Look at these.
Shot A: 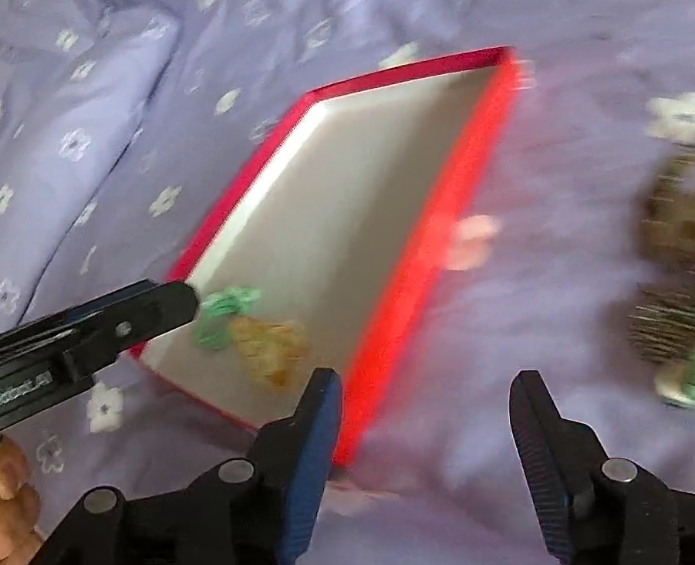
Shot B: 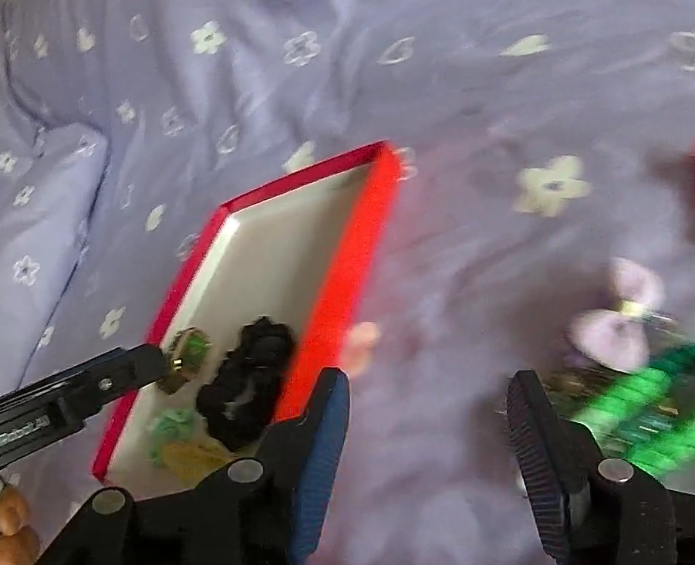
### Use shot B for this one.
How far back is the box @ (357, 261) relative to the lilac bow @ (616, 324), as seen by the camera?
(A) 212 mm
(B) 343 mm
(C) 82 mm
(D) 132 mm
(D)

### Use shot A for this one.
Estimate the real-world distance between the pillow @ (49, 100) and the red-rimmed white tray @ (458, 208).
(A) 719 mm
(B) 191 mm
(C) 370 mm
(A)

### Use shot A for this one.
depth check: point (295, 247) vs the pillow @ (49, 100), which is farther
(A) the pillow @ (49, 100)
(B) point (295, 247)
(A)

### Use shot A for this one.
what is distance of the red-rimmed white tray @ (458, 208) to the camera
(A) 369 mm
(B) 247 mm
(B)

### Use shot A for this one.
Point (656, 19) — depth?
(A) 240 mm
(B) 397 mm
(A)

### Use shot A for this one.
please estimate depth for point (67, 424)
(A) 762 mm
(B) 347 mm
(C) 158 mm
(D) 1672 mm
(B)

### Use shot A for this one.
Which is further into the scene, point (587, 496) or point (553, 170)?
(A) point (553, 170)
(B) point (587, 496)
(A)

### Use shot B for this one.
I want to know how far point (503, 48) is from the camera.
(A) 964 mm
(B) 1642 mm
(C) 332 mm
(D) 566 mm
(C)

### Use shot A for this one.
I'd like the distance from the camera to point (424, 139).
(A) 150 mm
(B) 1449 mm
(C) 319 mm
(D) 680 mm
(C)

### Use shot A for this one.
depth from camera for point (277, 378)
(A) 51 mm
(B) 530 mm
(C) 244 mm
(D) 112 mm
(C)

